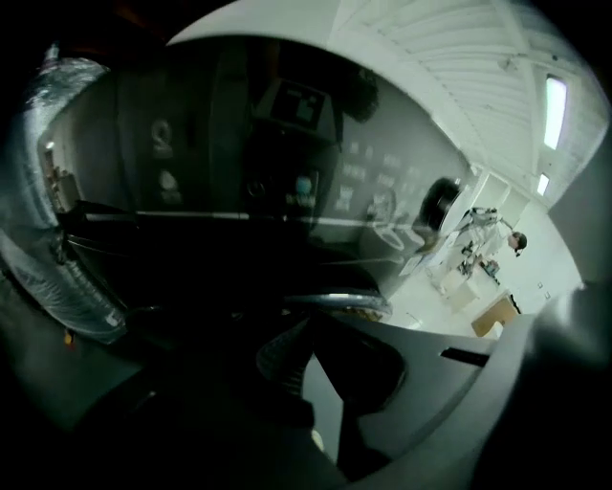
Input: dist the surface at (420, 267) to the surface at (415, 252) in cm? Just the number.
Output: 8
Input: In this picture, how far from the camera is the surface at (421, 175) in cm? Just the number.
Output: 9
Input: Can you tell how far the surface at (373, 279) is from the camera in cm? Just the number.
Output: 18
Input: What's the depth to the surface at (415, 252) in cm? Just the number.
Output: 17
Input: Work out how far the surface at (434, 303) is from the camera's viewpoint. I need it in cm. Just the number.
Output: 139
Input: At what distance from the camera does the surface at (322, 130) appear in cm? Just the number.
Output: 6
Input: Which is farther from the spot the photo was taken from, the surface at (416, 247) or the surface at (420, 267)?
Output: surface at (420, 267)
